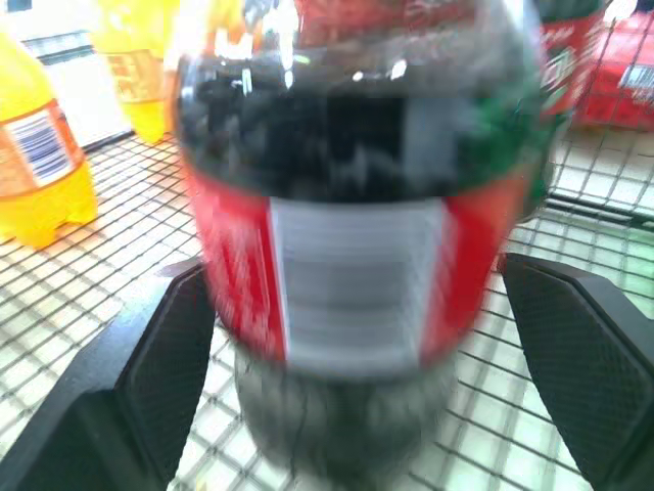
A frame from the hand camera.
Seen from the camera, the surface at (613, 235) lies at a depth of 20 centimeters.
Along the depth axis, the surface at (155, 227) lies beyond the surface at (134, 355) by 17 centimeters.
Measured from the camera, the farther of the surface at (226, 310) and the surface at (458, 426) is the surface at (458, 426).
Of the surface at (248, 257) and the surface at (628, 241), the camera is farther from the surface at (628, 241).
